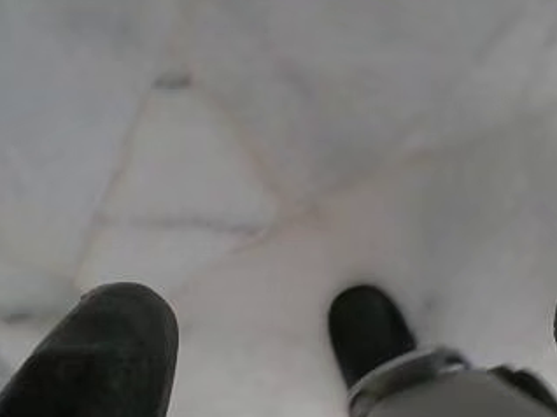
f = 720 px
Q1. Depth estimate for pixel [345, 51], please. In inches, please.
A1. Around 25.2 inches

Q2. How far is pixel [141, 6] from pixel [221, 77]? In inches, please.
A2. Around 3.8 inches

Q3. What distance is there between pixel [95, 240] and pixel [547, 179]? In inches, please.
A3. Around 16.1 inches

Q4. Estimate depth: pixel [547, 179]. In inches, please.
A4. Around 24.3 inches

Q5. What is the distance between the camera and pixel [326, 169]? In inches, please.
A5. Around 25.1 inches

